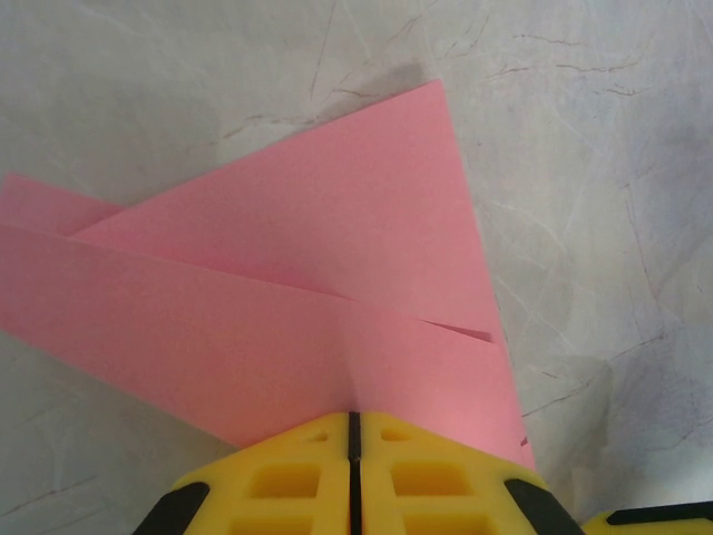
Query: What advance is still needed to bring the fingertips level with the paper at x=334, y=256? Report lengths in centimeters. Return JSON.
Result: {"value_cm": 0.7}
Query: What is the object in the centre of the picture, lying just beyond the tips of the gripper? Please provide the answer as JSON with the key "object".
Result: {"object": "folded pink paper"}
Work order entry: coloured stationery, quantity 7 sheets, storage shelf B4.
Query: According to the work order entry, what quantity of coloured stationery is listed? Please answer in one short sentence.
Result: The listed quantity is 7 sheets.
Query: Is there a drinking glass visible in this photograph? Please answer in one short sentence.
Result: No, there is no drinking glass visible in the photograph.
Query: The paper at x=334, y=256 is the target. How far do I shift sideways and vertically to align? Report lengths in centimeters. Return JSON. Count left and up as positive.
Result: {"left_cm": 0.4, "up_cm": 3.8}
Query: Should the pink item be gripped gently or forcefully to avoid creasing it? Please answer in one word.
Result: Gently
